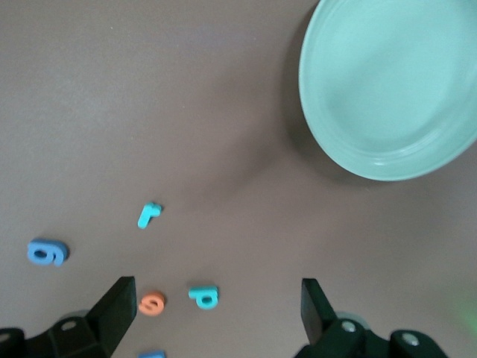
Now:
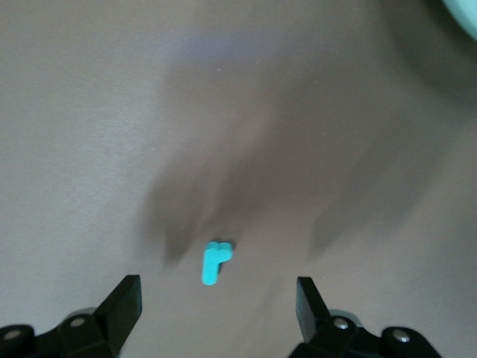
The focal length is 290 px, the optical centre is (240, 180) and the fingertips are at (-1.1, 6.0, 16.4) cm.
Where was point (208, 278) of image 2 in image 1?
[141, 223]
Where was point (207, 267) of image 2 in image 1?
[142, 216]
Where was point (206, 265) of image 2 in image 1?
[142, 215]
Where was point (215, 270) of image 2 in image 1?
[147, 219]
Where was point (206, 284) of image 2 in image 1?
[140, 227]
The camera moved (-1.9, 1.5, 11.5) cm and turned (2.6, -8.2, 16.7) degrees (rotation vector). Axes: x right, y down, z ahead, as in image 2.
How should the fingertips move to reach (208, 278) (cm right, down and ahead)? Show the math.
Same point in image 1: (141, 223)
Lens distortion: small
Corrected for the turn = (141, 223) rotated by (-2.6, 8.2, -16.7) degrees = (202, 255)
Disparity in y = 255 - 278 = -23 px
Pixels from centre = 255 - 180 = 75 px
Depth = (focal length * move down - pixels from centre * move ahead) / disparity = (290 * 1.5 - 75 * 11.5) / (-23) = (435 - 862.5) / (-23) = -427.5 / (-23) = 18.6 cm
Right of the camera = (x - centre x) * depth / focal length = (208 - 240) * 18.6 / 290 = -2.1 cm
Down from the camera = (y - centre y) * depth / focal length = (278 - 180) * 18.6 / 290 = 6.3 cm
Offset = (right, down, depth) - fingertips = (-2.1, 6.3, 18.6) - (-1.1, 6.0, 16.4) = (-1.0, 0.3, 2.2) cm
If I closed now, would that point be between the fingertips? no
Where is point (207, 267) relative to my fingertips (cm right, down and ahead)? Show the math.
Same point in image 1: (142, 216)
Lens distortion: small
Corrected for the turn = (142, 216) rotated by (-2.6, 8.2, -16.7) degrees = (201, 248)
Disparity in y = 248 - 267 = -19 px
Pixels from centre = 248 - 180 = 68 px
Depth = (focal length * move down - pixels from centre * move ahead) / disparity = (290 * 1.5 - 68 * 11.5) / (-19) = (435 - 782) / (-19) = -347 / (-19) = 18.3 cm
Right of the camera = (x - centre x) * depth / focal length = (207 - 240) * 18.3 / 290 = -2.1 cm
Down from the camera = (y - centre y) * depth / focal length = (267 - 180) * 18.3 / 290 = 5.5 cm
Offset = (right, down, depth) - fingertips = (-2.1, 5.5, 18.3) - (-1.1, 6.0, 16.4) = (-1.0, -0.5, 1.9) cm
If I closed now, would that point be between the fingertips? no
